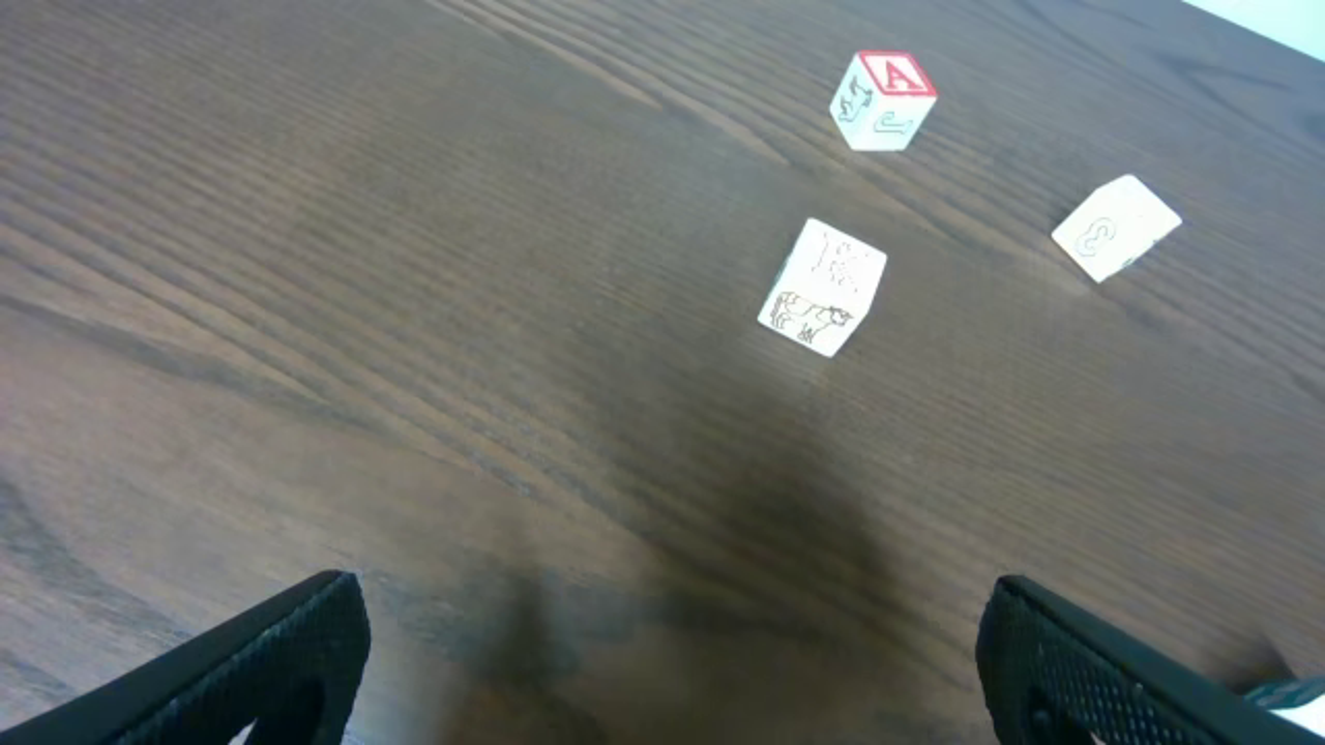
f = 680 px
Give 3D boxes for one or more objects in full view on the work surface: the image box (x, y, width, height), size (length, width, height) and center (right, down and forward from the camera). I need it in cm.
1. white toy block: [760, 219, 126, 137], [3.1, 3.0, 3.0], [5.3, -2.6, 23.4] cm

